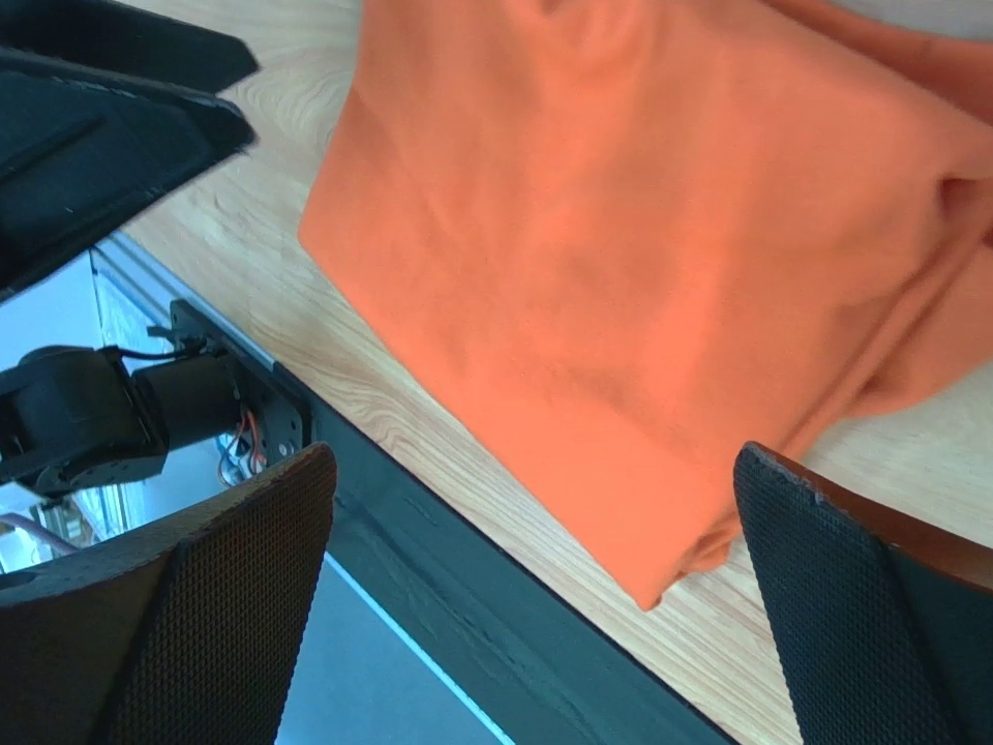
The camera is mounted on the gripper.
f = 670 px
To get my fingers lined up with the creased orange cloth at pixel (x=695, y=218), which way and how far do I move sideways? Answer: right: 45 mm
What is the remaining forward travel for the fingers to reach the creased orange cloth at pixel (x=695, y=218)? Answer: about 75 mm
